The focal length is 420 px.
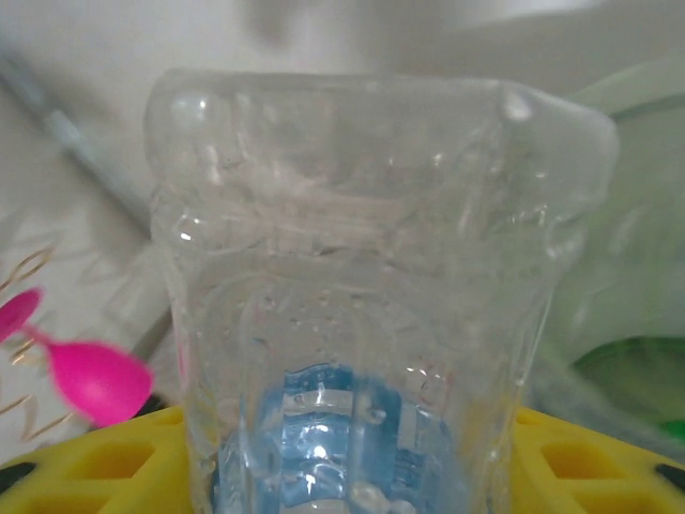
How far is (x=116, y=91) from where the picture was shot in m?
0.614

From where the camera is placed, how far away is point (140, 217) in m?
0.827

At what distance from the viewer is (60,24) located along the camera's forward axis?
0.555m

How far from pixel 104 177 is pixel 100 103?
0.518 feet

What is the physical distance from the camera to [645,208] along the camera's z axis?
326mm

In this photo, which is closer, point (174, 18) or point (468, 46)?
point (468, 46)

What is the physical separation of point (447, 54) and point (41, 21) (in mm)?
542

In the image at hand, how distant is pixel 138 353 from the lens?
82.4 centimetres

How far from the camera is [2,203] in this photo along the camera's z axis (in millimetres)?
641

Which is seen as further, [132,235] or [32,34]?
[132,235]

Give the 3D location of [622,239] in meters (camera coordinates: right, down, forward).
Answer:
(0.233, -0.018, 0.348)

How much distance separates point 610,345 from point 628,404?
0.065 m

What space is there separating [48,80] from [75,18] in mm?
155

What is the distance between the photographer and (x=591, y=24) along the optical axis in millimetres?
373

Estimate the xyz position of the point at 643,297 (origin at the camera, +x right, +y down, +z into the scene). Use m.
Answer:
(0.282, 0.034, 0.391)

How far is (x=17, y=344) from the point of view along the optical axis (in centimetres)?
65.5
